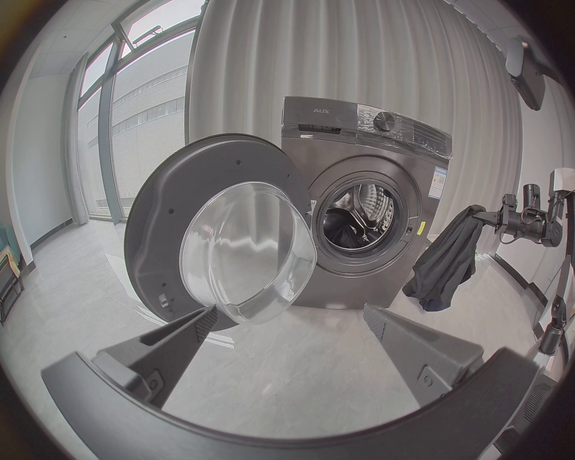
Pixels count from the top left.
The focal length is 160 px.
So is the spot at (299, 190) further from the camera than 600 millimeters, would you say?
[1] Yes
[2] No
[2] No

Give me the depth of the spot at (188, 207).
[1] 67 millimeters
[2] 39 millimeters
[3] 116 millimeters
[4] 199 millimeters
[4] 199 millimeters

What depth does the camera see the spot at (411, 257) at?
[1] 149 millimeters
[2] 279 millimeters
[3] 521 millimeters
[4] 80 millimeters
[3] 521 millimeters

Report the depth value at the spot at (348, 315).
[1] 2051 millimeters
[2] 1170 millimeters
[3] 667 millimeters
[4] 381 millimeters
[3] 667 millimeters

